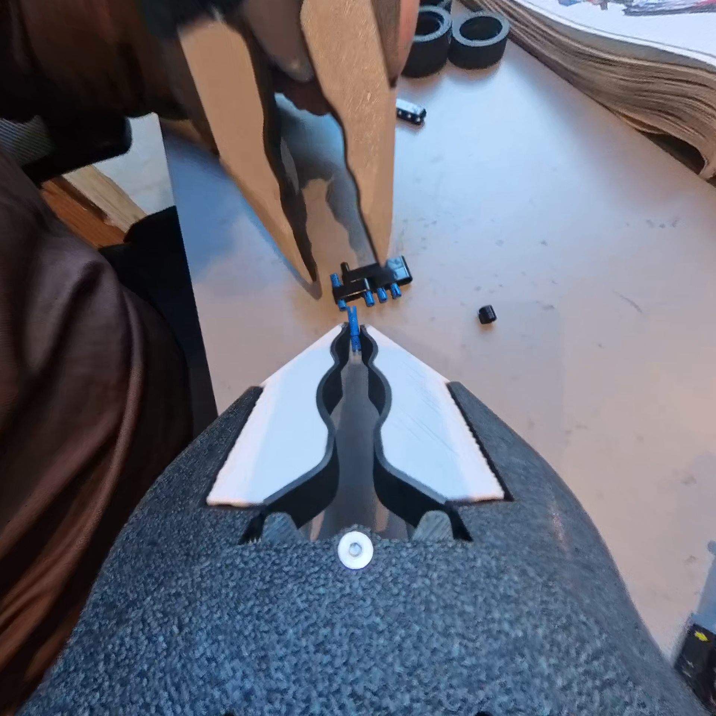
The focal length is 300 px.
The spot at (318,10) closer than the spot at (176,170)? Write 1 for yes and 0 for no.
=> 1
Determine whether the thick open instruction book at (619,77) is positioned at a distance of less than 40 centimeters from the camera. Write 1 for yes and 0 for no.
=> 1
The thick open instruction book at (619,77) is how far from the spot at (272,474)? In cm, please.
=> approx 30.3 centimeters
Which is at a greater distance from the camera, the spot at (272,474) or the spot at (160,299)?
=> The spot at (160,299) is the more distant one.
Relative to the camera, is the spot at (567,443) farther off than the spot at (2,25)? Write 1 for yes and 0 for no.
=> 0
What is the depth value of the spot at (111,457)? In cm, please.
=> It's about 18.8 centimeters away.
How far off is the spot at (160,299) from the spot at (318,10)? In cm, please.
=> ~27.6 centimeters
